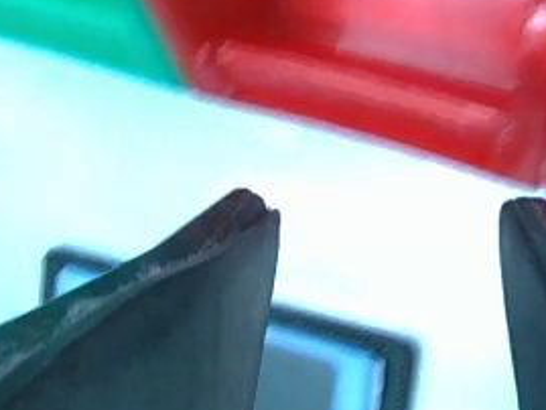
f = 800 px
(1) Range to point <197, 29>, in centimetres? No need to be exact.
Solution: 25 centimetres
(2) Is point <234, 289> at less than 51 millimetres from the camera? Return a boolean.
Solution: False
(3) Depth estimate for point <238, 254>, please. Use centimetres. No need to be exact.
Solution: 12 centimetres
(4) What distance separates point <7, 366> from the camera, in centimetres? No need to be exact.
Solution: 7 centimetres
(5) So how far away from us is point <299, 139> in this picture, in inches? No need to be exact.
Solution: 11 inches
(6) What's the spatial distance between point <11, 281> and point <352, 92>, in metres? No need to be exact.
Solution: 0.19 metres
